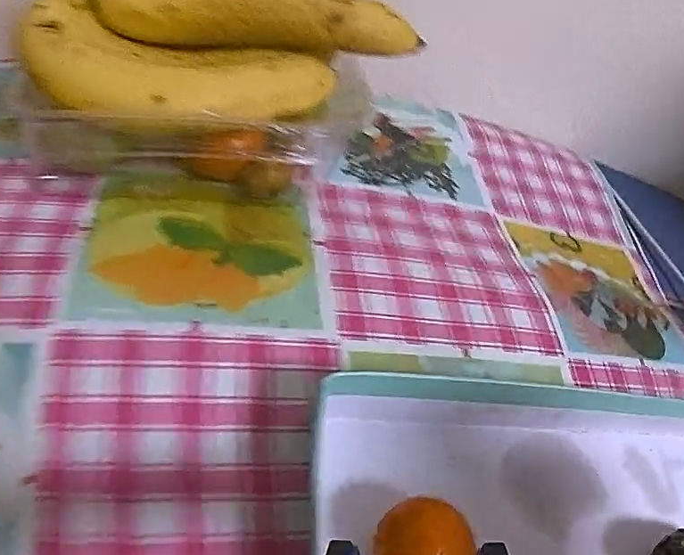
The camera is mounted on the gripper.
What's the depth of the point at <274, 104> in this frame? It's about 0.261m away.
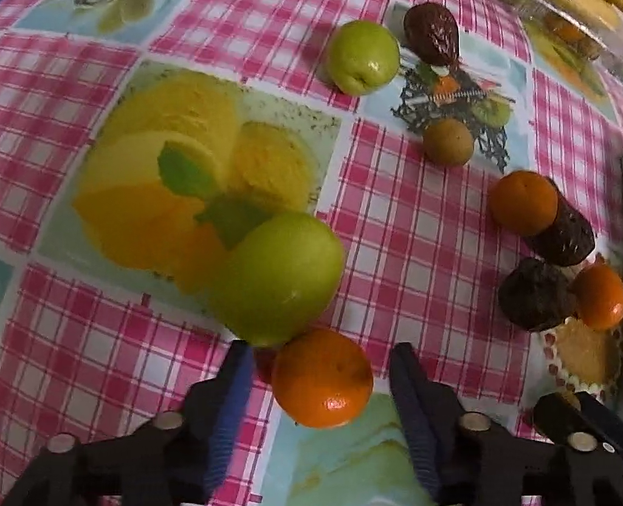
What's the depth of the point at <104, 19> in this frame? It's about 0.172m away.
